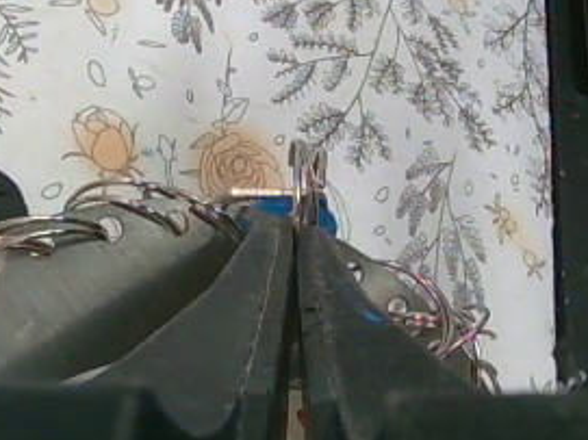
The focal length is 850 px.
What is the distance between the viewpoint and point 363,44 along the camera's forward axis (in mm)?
290

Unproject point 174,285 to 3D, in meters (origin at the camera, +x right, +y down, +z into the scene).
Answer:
(-0.021, 0.011, 0.153)

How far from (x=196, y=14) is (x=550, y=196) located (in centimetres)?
14.0

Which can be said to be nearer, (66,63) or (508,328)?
(66,63)

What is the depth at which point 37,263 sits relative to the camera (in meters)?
0.14

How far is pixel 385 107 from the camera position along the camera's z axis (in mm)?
281

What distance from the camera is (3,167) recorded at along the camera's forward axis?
206 mm

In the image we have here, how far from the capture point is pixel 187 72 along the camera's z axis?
24.7 cm

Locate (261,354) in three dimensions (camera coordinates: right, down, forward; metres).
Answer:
(-0.003, 0.014, 0.089)

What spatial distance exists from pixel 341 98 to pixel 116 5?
0.08 m

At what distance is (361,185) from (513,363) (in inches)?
2.75

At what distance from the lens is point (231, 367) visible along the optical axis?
85 mm

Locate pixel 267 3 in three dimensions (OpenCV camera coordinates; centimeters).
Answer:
(-0.9, -7.2, 27.6)

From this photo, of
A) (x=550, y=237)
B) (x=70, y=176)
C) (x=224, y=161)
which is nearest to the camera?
(x=70, y=176)

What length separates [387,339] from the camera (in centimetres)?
9.3

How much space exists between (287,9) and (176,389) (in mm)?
218

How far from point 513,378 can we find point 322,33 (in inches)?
4.93

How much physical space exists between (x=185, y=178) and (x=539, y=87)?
0.540 feet

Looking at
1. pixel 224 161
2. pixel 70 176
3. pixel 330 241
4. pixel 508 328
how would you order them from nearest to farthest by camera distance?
pixel 330 241 < pixel 70 176 < pixel 224 161 < pixel 508 328

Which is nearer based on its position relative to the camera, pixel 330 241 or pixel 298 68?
pixel 330 241

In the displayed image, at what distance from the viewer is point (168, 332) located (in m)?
0.10

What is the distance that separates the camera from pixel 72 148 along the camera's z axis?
218 millimetres

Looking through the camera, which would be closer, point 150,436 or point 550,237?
point 150,436
